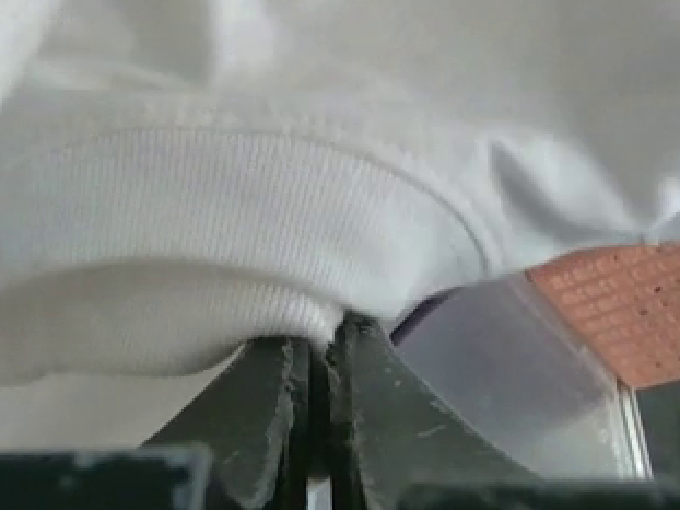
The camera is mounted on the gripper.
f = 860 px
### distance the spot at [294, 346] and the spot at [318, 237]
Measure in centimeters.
Close to 1.7 centimeters.

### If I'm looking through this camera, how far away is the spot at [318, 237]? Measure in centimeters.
It's roughly 12.3 centimeters from the lens.

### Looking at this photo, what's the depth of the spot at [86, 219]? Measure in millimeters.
122 millimeters from the camera.

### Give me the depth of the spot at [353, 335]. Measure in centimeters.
Roughly 11.9 centimeters.

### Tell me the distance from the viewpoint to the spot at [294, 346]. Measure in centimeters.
Somewhere near 11.5 centimeters.

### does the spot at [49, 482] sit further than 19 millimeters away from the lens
Yes.

